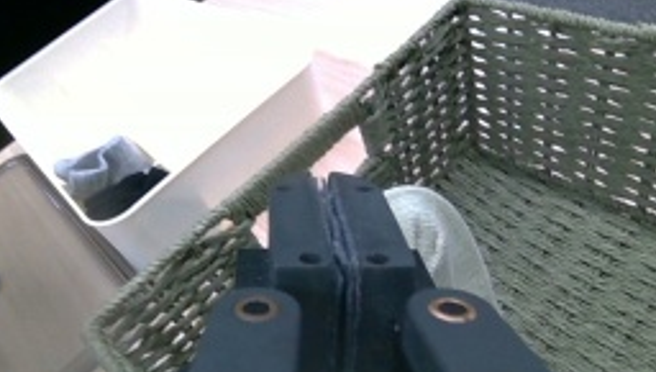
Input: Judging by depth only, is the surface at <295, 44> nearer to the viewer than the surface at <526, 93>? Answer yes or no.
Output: No
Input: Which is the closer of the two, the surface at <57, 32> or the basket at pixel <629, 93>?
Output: The basket at pixel <629, 93>
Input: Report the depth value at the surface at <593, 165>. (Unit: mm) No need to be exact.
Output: 327 mm
